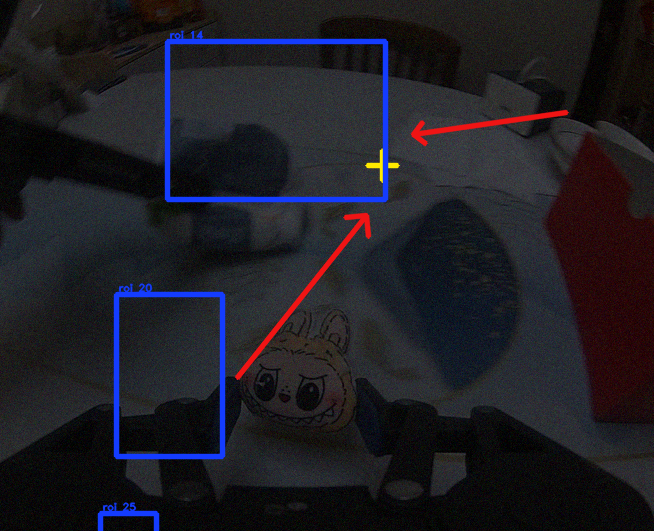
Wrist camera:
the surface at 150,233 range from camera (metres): 0.283
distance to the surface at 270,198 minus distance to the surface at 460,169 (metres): -0.110
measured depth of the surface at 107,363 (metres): 0.198
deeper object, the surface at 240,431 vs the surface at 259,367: surface at 240,431
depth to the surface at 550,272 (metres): 0.276
